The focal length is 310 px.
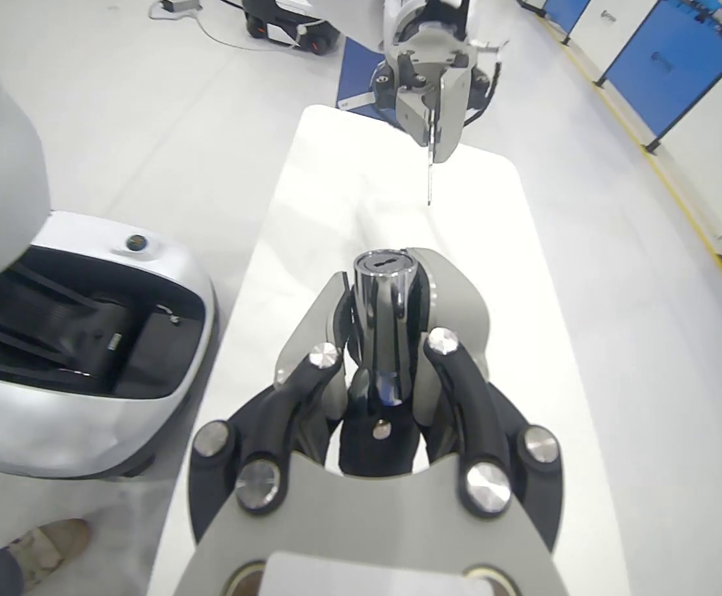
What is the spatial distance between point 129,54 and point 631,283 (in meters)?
3.32

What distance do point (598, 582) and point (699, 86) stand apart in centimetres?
424.4

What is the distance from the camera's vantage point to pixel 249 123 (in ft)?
5.32

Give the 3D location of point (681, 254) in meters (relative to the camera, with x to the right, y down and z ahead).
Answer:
(2.381, -0.311, 2.120)

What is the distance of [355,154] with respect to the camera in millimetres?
693

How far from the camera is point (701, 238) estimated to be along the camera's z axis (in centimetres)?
233.6

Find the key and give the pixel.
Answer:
(430, 176)

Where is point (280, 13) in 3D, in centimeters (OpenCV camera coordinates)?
(-53.2, -189.4, 186.6)

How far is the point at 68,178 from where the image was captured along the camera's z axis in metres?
1.21

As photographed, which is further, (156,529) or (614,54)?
(614,54)

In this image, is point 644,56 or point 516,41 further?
point 516,41

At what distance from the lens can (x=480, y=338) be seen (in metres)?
0.10

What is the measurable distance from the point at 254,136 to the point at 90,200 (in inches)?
32.08

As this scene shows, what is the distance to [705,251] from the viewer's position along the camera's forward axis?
2.26 meters

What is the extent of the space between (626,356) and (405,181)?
1.56 metres

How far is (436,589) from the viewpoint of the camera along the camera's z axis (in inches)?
1.89

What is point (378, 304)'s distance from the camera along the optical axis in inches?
4.21

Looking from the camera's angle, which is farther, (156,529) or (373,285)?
(156,529)
